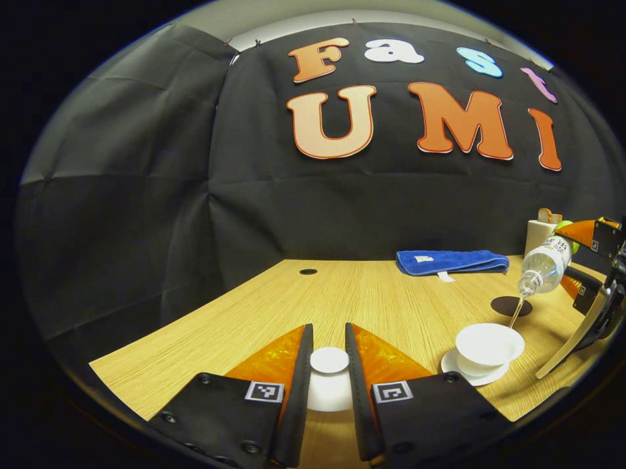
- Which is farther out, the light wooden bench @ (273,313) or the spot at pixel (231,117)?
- The spot at pixel (231,117).
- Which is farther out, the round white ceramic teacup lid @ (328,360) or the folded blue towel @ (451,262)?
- The folded blue towel.
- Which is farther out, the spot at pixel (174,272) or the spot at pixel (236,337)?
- The spot at pixel (174,272).
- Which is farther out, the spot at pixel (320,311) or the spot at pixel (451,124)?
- The spot at pixel (451,124).
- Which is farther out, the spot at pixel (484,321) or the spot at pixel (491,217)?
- The spot at pixel (491,217).
